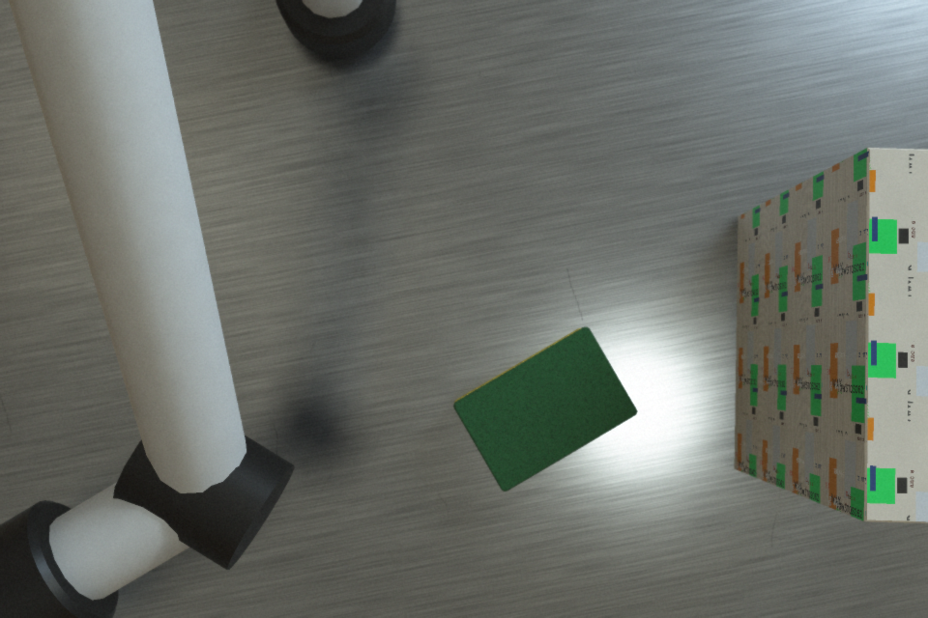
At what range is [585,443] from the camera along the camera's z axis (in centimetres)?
61.0

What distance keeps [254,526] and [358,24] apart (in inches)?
12.60

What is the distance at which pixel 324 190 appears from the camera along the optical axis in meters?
0.66

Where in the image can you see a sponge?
(544, 407)

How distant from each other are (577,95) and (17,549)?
16.65 inches

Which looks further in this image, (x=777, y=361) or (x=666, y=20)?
(x=666, y=20)

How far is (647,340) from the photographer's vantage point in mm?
651

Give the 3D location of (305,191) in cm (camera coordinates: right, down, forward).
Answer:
(-10.3, -7.6, 65.7)

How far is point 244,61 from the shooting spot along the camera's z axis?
2.169 ft

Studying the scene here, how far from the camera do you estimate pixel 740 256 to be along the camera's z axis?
645mm

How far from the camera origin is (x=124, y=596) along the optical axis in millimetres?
644

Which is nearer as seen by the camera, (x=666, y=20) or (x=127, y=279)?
(x=127, y=279)

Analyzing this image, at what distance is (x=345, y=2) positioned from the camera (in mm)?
608

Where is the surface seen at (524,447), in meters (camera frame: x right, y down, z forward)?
(0.036, 0.084, 0.610)

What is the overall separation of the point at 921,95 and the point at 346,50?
37.4 centimetres

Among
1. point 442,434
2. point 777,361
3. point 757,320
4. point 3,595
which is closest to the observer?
point 3,595

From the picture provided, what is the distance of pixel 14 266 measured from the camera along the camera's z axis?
0.66m

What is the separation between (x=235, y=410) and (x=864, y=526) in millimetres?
419
